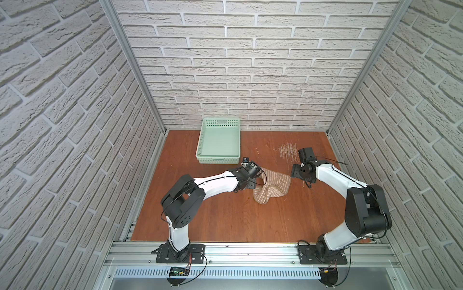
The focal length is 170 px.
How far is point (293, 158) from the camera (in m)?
1.084
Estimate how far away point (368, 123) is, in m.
0.903
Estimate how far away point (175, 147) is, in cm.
114.3
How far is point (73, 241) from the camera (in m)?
0.592
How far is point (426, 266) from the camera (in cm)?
62.6
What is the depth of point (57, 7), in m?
0.517
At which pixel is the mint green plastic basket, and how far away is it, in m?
(220, 141), 1.174 m
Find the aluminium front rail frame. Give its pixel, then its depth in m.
(259, 260), 0.752 m
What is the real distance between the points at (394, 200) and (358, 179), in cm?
24.0
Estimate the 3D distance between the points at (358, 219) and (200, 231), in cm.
64.4
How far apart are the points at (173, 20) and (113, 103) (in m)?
0.444
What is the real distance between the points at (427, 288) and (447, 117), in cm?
60.5
